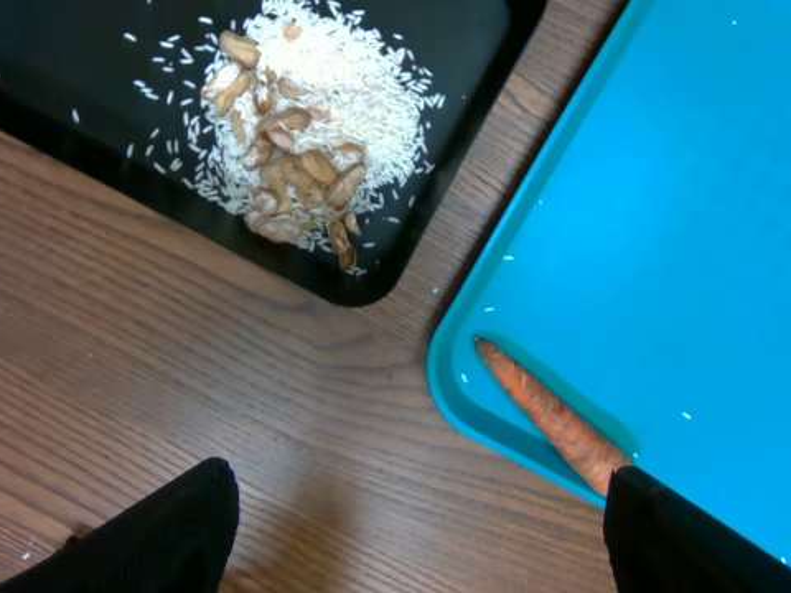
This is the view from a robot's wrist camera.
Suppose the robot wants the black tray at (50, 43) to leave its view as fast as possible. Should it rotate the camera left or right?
right
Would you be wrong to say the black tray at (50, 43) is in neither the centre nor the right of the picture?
no
